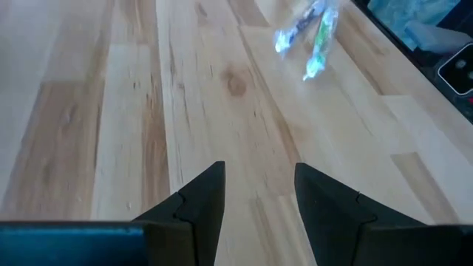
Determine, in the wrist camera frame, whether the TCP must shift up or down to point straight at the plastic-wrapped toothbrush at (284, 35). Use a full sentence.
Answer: Going by the hand-eye camera, the hand must shift toward the plastic-wrapped toothbrush at (284, 35) up.
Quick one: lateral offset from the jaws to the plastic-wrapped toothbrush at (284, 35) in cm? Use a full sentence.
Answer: The sideways correction needed to align the end effector with the plastic-wrapped toothbrush at (284, 35) is 3.9 cm to the right.
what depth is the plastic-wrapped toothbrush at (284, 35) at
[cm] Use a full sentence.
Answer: In this image, the depth of the plastic-wrapped toothbrush at (284, 35) is roughly 25.3 cm.
